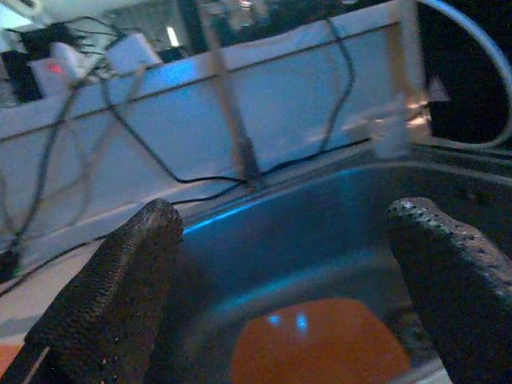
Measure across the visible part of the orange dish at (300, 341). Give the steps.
True span ≈ 19.4 cm
Edges: (238, 341), (398, 341)
Span in the image = 398 − 238 = 160 px
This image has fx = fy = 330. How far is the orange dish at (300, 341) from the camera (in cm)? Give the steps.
Distance = focal length × true span ÷ span in the image = 330 × 19.4 ÷ 160 = 40.0 cm
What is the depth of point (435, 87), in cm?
51.3
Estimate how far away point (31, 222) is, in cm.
52.3
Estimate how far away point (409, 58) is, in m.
0.542
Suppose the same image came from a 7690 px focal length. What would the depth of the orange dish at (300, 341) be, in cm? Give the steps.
Distance = focal length × true span ÷ span in the image = 7690 × 19.4 ÷ 160 = 932.4 cm
